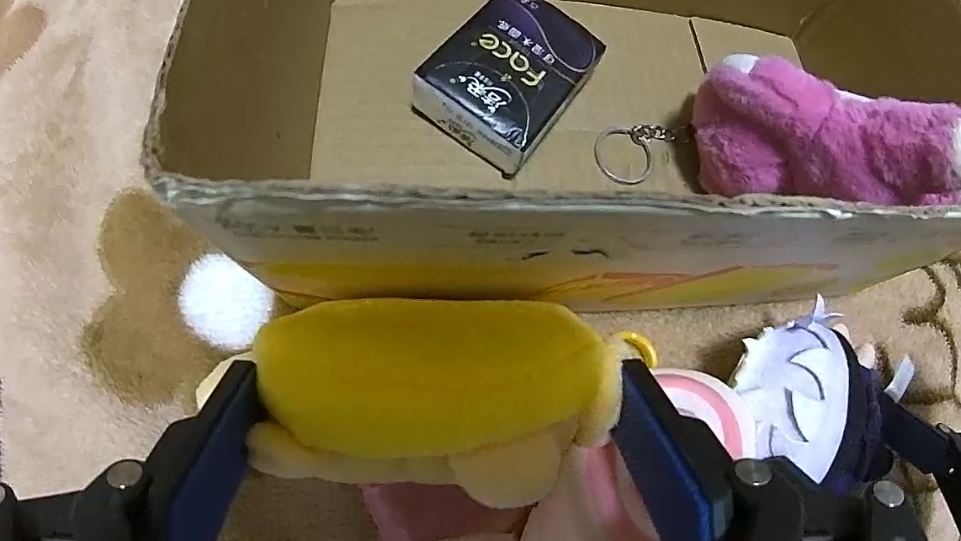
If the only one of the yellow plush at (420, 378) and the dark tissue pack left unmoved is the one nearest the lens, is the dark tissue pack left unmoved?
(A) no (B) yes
(A) no
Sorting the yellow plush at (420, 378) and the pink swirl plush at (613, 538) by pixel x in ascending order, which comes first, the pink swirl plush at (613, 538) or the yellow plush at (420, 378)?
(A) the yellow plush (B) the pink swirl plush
(A) the yellow plush
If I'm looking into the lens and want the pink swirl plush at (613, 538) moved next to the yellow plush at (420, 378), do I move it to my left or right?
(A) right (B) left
(A) right
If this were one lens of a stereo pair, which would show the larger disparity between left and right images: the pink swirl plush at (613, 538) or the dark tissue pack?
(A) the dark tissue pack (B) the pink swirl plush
(B) the pink swirl plush
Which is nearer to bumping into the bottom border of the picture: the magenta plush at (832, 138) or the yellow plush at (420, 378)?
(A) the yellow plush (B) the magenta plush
(A) the yellow plush
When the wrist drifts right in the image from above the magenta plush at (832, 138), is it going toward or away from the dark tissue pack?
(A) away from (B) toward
(A) away from
